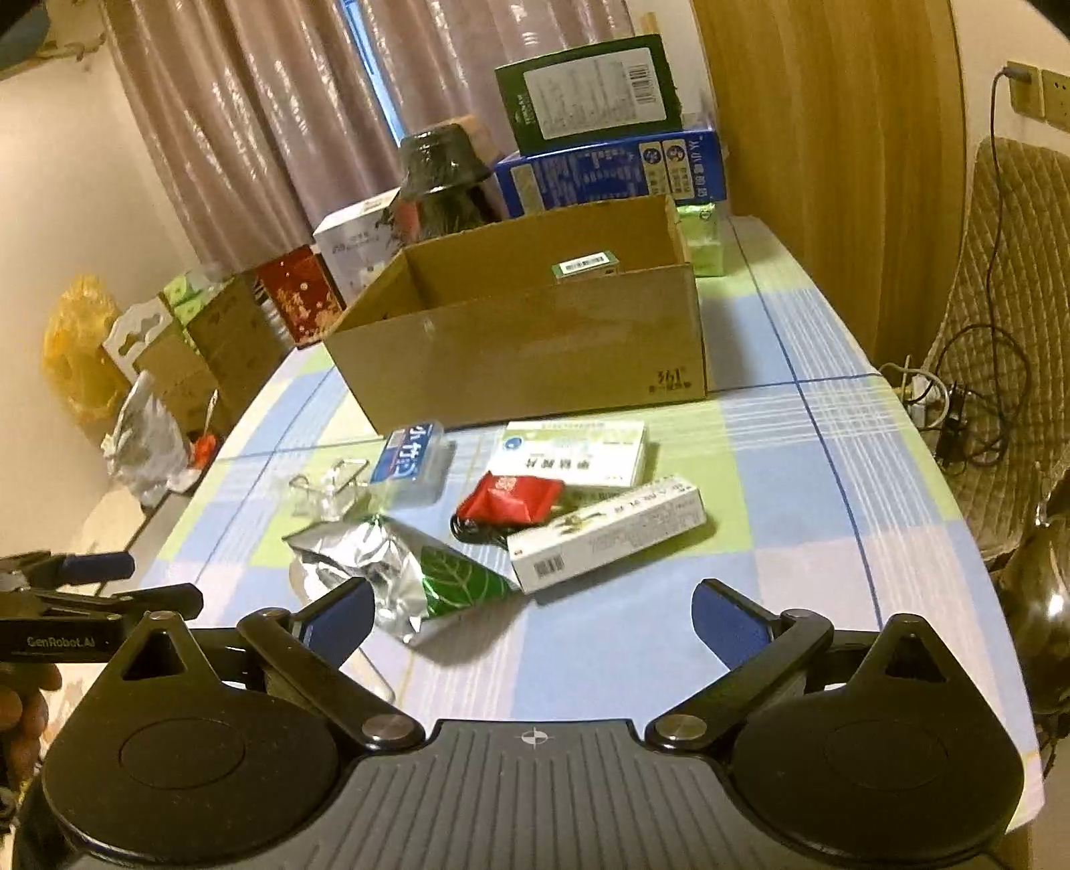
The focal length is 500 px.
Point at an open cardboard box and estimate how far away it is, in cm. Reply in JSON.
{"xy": [535, 349], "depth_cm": 41.6}
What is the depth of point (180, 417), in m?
1.178
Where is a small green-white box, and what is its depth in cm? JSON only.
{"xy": [585, 264], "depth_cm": 41.6}
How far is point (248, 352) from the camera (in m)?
1.325
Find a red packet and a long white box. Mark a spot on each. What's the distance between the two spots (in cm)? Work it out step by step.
Red packet: at (511, 499), depth ≈ 34.4 cm
Long white box: at (608, 531), depth ≈ 30.4 cm
Offset in the image plane ≈ 6.4 cm
Depth offset = 34.4 - 30.4 = 4.0 cm
Total distance = √(offset in the image plane² + depth offset²) = √(6.4² + 4.0²) = 7.5 cm
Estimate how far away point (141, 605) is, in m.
0.183
